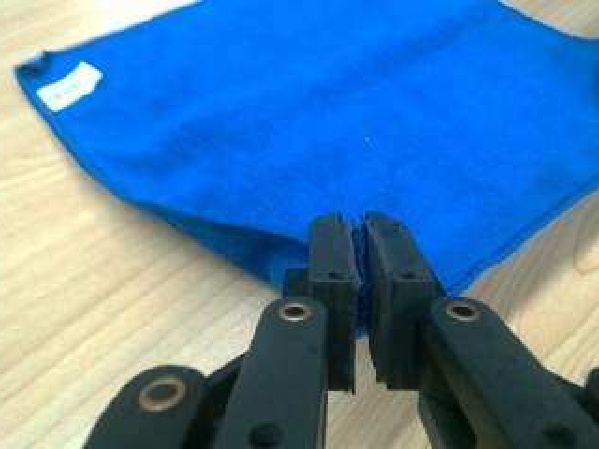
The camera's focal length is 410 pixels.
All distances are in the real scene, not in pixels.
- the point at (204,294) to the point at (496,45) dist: 23.4 centimeters
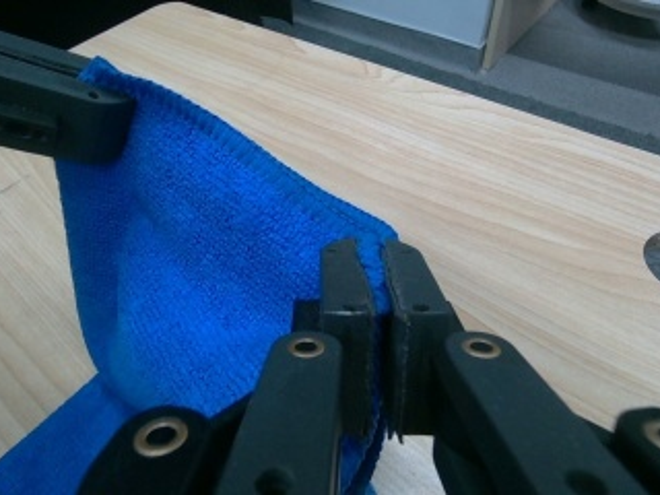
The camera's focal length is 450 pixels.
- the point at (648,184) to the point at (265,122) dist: 27.0 centimeters
